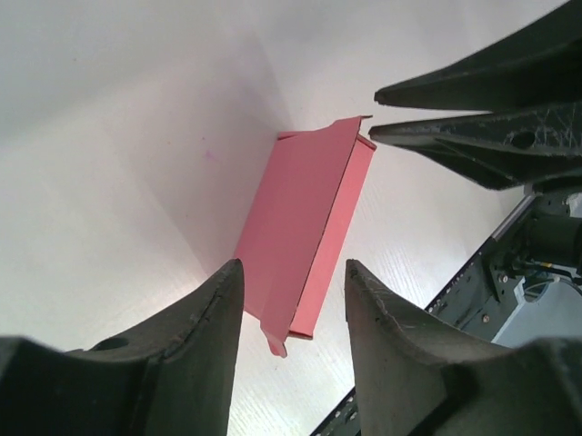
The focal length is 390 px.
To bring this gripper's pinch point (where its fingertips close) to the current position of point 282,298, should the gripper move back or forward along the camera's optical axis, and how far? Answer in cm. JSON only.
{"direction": "forward", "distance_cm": 6.3}

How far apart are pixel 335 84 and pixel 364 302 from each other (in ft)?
0.85

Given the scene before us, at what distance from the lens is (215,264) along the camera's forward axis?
282 mm

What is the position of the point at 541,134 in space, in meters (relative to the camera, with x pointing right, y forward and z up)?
(0.102, 0.156, 0.034)

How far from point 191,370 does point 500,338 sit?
0.53 metres

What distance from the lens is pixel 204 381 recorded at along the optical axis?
81 millimetres

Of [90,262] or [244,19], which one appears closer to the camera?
[90,262]

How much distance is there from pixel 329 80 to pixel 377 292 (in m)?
0.25

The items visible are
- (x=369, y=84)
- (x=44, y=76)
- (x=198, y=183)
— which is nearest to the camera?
(x=44, y=76)

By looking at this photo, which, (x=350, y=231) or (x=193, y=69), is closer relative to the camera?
(x=193, y=69)

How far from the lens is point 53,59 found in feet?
0.71

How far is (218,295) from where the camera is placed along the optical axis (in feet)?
0.34

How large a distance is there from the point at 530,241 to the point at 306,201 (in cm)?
38.4

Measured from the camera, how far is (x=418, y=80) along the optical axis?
7.83 inches

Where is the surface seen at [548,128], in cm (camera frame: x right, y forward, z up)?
(10.3, 15.4, 3.6)

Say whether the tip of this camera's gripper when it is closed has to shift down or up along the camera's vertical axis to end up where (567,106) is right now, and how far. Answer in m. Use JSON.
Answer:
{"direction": "up", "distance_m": 0.061}

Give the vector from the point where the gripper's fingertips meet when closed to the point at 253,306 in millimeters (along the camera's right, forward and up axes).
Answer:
(-24, 90, -36)

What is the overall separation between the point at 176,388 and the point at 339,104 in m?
0.29

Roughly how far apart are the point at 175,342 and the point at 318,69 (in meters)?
0.28

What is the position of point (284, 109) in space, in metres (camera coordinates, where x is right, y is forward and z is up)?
(-0.005, 0.298, 0.083)

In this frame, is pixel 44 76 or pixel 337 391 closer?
pixel 44 76

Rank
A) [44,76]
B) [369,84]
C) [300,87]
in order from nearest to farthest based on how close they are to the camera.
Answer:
[44,76]
[300,87]
[369,84]

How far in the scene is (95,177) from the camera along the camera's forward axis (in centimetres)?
23.4

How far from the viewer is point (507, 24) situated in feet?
1.44

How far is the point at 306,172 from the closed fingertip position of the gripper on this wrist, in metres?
0.10

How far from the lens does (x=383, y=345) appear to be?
0.256 ft

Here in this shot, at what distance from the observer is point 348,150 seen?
0.688 feet
